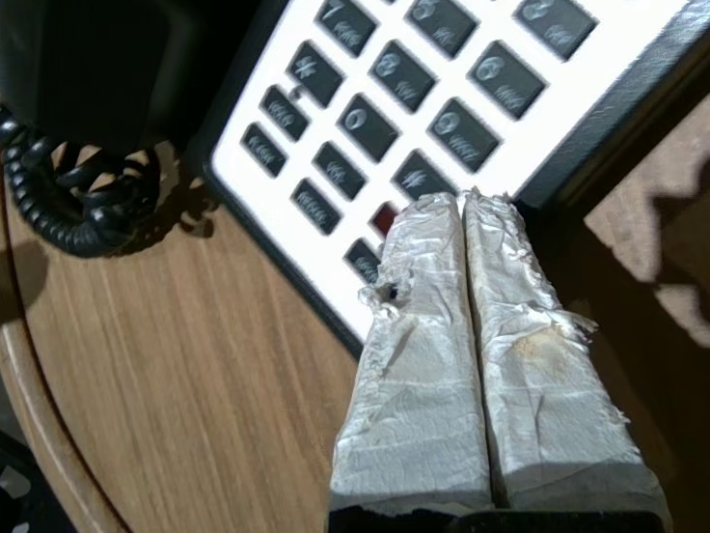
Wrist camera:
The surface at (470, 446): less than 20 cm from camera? yes
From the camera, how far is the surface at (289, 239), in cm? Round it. Maybe 17 cm.
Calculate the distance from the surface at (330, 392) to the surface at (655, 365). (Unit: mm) 102 mm or so.
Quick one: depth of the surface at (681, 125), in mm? I'd say 146 mm.
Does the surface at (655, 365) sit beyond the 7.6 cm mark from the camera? yes
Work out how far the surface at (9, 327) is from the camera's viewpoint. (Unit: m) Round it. About 0.29 m from the camera.
